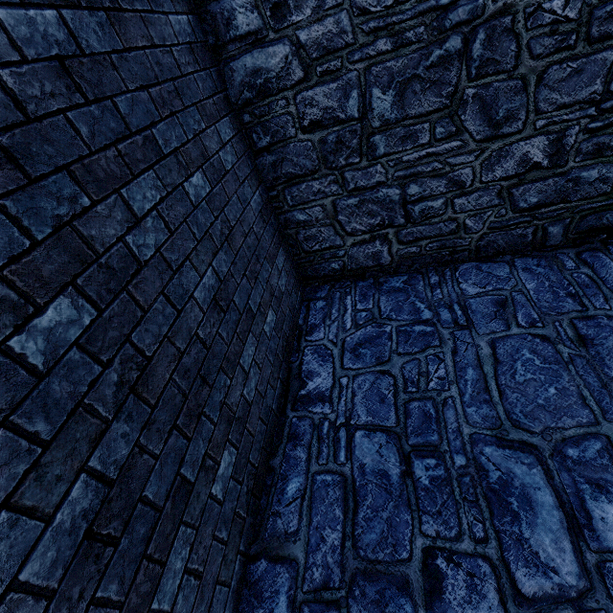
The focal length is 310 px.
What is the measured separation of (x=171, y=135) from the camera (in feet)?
7.04

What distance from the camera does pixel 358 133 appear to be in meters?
3.20

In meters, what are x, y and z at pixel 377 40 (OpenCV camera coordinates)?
(0.63, -2.34, 2.70)

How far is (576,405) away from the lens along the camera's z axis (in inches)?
95.2

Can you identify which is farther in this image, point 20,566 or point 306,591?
point 306,591

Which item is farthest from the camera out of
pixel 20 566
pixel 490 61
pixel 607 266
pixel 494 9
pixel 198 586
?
pixel 607 266

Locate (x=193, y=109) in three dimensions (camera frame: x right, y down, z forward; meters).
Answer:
(-0.90, -1.58, 2.46)

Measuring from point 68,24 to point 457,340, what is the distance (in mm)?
3657

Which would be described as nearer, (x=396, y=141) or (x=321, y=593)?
(x=321, y=593)

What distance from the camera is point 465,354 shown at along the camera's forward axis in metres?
3.04

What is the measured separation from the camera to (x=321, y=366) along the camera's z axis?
137 inches

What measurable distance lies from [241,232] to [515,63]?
2.84 metres

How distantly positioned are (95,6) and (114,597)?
2948mm

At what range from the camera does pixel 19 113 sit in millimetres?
1245

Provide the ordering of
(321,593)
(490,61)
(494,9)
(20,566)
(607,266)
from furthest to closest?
(607,266), (490,61), (494,9), (321,593), (20,566)

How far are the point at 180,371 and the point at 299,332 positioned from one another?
2205 mm

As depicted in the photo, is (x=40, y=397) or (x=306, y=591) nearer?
(x=40, y=397)

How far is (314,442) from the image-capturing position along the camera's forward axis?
2.85m

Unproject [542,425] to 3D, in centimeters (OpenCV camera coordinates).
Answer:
(184, 93, 238)

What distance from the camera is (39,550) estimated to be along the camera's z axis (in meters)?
1.11

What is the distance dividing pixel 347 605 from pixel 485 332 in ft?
8.45

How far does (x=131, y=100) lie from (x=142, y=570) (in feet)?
8.36

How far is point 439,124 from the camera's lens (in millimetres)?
3053
